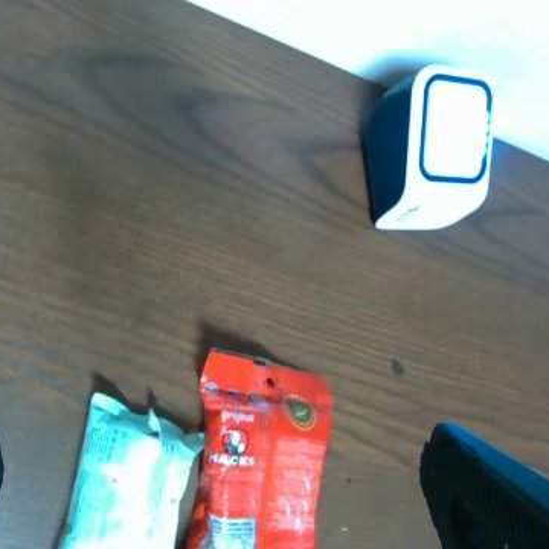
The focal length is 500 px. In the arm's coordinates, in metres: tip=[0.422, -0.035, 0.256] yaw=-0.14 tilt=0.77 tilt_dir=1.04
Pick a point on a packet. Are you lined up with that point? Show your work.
Packet: pixel (267, 401)
Where the gripper would land if lowered straight down: (69, 411)
Error right in the image: about 0.133 m
Error up in the image: about 0.009 m
Image right, in the arm's axes = (cos(yaw), sin(yaw)) = (cos(-0.14), sin(-0.14)) = (0.990, -0.140)
Image up, in the arm's axes = (-sin(yaw), cos(yaw)) = (0.140, 0.990)
Move = error right * image right + error up * image up = 0.133 * (0.990, -0.140) + 0.009 * (0.140, 0.990) = (0.133, -0.010) m
Target = tip + move = (0.422, -0.035) + (0.133, -0.010) = (0.555, -0.045) m
Distance to move = sqrt(0.133^2 + (-0.010)^2) = 0.133 m
Lined up (within 0.02 m)? 0.133 >= 0.02, so no
